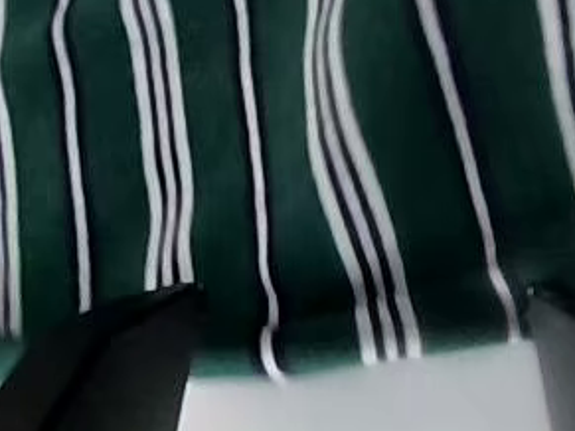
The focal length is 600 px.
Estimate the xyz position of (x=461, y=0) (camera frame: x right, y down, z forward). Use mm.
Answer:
(29, -36, 98)

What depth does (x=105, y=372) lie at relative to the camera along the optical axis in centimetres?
7.0

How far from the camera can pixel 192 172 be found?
0.118 m

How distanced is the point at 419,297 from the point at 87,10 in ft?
0.304

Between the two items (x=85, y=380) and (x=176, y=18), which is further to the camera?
(x=176, y=18)

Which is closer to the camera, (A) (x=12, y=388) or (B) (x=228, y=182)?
(A) (x=12, y=388)

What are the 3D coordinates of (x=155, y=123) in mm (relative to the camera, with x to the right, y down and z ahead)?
(-26, -18, 123)

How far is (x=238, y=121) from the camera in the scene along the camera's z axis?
11.6 cm

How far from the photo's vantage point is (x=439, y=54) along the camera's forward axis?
0.325 ft

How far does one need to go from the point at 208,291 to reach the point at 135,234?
0.85 inches

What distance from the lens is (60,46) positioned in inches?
5.33

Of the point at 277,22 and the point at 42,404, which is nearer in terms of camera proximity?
the point at 42,404

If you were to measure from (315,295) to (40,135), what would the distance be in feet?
0.236

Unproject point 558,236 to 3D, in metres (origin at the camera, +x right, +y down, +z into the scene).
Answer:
(0.043, 0.003, 0.092)

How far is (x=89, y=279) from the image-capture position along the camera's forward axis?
127 mm

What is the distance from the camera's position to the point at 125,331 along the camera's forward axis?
7.5 centimetres

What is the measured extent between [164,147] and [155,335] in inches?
1.94

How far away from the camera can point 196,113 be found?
0.120m

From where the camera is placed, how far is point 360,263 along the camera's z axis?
0.102 meters

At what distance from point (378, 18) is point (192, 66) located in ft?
0.127
